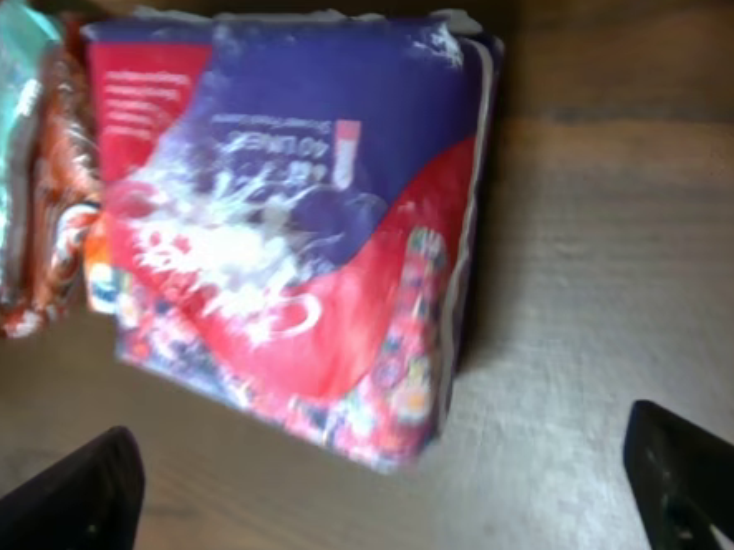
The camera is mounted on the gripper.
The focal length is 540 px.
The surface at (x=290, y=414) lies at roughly 0.161 metres from the camera.
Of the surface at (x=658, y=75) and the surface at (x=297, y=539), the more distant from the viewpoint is the surface at (x=297, y=539).
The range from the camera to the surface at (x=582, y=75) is 0.150 metres.
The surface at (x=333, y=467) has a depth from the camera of 0.236 metres.
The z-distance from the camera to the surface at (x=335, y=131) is 0.129 metres.
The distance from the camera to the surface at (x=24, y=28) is 0.237 metres.
